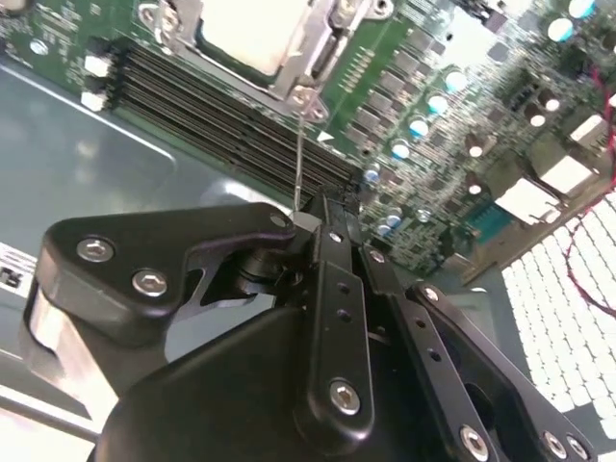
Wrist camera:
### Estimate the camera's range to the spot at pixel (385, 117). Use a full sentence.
The camera sees the spot at pixel (385, 117) at a depth of 19.0 centimetres.

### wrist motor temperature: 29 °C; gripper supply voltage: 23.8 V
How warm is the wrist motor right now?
The wrist motor is at 29 °C.

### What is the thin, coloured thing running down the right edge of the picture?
A red wire

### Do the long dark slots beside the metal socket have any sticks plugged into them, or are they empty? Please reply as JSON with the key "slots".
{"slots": "empty"}

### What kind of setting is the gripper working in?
It is working over the inside of a computer, with a green circuit board mounted in a metal case.

